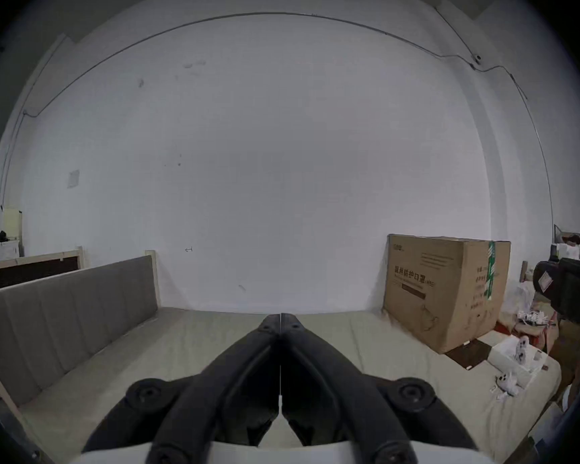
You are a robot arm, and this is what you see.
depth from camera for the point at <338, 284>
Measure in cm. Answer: roughly 114.2 cm
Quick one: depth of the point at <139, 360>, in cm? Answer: roughly 47.7 cm
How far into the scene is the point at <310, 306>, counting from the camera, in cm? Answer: roughly 113.0 cm
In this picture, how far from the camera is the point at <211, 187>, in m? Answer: roughly 1.074 m
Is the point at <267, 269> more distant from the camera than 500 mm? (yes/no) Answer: yes
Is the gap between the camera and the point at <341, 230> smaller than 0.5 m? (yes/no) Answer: no
